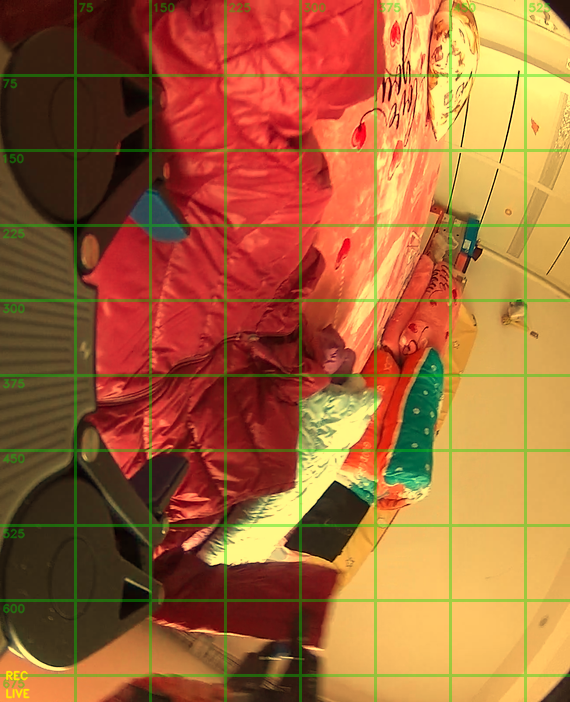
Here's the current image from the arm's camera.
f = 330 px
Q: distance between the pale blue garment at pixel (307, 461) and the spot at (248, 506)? about 0.101 meters
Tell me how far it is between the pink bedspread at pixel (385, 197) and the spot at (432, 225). about 1.650 meters
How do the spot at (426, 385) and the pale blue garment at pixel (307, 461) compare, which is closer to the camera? the pale blue garment at pixel (307, 461)
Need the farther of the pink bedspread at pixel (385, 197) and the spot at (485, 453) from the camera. the spot at (485, 453)
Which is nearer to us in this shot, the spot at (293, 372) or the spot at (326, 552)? the spot at (293, 372)
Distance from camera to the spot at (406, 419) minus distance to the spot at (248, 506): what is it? about 0.747 meters
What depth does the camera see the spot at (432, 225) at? about 1.842 meters
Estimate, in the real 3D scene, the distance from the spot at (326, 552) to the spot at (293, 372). about 1.284 meters
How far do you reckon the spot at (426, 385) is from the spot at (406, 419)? about 0.193 meters
